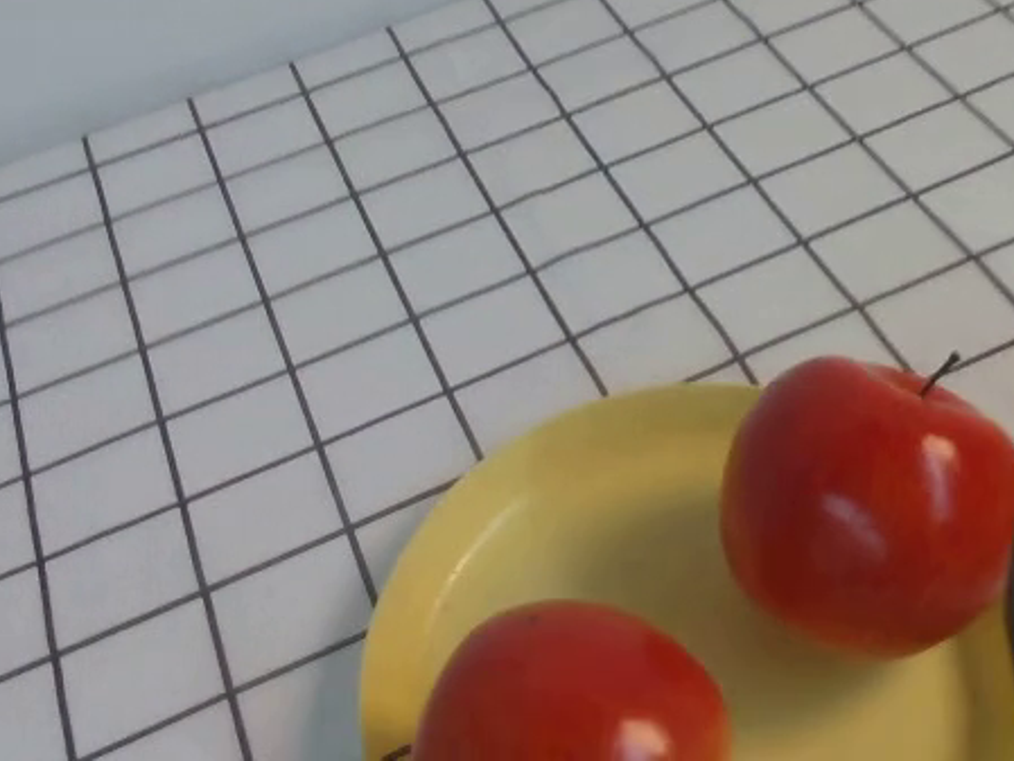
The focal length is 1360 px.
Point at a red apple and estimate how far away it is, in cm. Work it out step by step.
Pixel: (872, 488)
Endpoints: (840, 644), (897, 370)
Size in the image = √((897 − 840)² + (644 − 370)²) = 280 px
Real size ≈ 7.3 cm
Distance = focal length × real size / size in the image = 1360 × 7.3 / 280 = 35.5 cm
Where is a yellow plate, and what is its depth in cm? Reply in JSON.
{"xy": [597, 506], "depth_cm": 43.6}
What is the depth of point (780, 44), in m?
0.597
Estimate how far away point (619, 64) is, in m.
0.603
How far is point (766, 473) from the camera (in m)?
0.350
